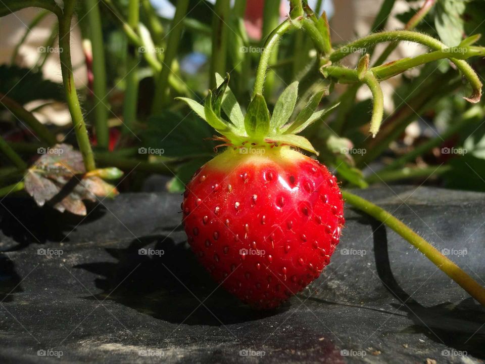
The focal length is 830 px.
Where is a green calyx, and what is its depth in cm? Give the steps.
Position in the image: (259, 117)
Opposite edges: (177, 97), (335, 106)
Size in the image = sqrt((335 - 177)^2 + (106 - 97)^2) = 158 px
Actual size: about 2.8 cm
Depth = focal length * actual size / size in the image = 830 * 2.8 / 158 = 14.7 cm
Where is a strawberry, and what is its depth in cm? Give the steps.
Position in the image: (262, 200)
Opposite edges: (254, 97), (271, 307)
Size in the image = sqrt((271 - 254)^2 + (307 - 97)^2) = 211 px
Actual size: about 3.8 cm
Depth = focal length * actual size / size in the image = 830 * 3.8 / 211 = 14.9 cm
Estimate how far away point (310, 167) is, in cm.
15.3
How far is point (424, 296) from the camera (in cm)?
16.3
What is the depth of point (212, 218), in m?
0.150
